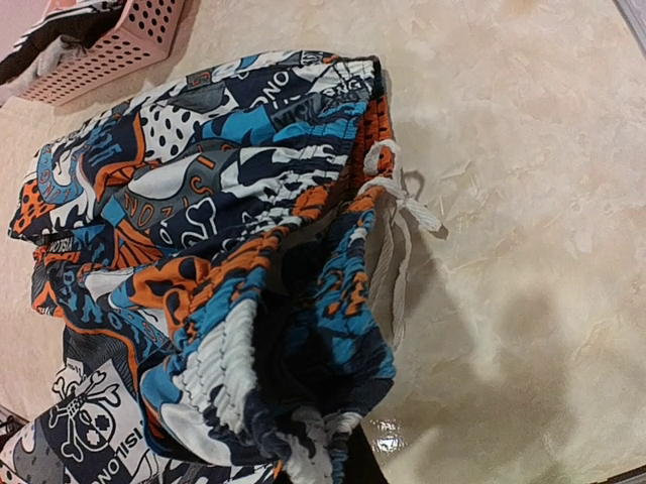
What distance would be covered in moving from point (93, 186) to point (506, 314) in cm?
37.8

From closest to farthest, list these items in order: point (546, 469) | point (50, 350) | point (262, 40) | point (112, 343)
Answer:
1. point (546, 469)
2. point (112, 343)
3. point (262, 40)
4. point (50, 350)

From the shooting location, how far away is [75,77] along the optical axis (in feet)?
1.051

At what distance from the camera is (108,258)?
11.24 inches

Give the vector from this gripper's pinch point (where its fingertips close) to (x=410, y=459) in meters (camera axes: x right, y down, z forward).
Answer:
(0.062, 0.109, 0.121)

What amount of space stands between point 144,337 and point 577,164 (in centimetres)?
33.7

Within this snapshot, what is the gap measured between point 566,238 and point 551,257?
18 millimetres

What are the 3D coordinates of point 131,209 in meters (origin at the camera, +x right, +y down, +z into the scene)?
(-0.161, -0.026, 0.256)

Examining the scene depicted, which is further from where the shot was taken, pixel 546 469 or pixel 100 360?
pixel 100 360

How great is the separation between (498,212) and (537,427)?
0.514 ft

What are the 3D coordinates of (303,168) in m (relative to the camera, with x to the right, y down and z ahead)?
(-0.013, -0.044, 0.206)

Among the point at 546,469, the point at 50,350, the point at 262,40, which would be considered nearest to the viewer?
the point at 546,469

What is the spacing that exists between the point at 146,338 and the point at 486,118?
293 millimetres

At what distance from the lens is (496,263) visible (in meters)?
0.209

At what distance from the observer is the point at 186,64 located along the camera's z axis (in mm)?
311

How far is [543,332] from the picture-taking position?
19.4cm

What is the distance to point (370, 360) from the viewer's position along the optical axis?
0.097 metres

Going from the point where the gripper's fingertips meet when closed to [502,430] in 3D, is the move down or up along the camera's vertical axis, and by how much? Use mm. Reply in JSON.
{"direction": "down", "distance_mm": 81}

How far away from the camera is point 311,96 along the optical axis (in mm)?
232

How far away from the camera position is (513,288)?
203 mm

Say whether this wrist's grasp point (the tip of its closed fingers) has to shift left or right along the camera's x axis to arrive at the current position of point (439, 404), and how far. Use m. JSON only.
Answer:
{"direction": "right", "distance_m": 0.079}

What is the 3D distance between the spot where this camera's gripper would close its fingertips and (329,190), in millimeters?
131

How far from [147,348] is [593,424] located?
1.102 feet

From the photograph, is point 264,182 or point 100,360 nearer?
point 264,182

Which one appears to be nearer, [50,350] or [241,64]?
[241,64]

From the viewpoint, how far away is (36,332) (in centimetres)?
38.6

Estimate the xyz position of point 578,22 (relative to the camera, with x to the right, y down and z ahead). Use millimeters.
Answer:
(211, -181, 191)
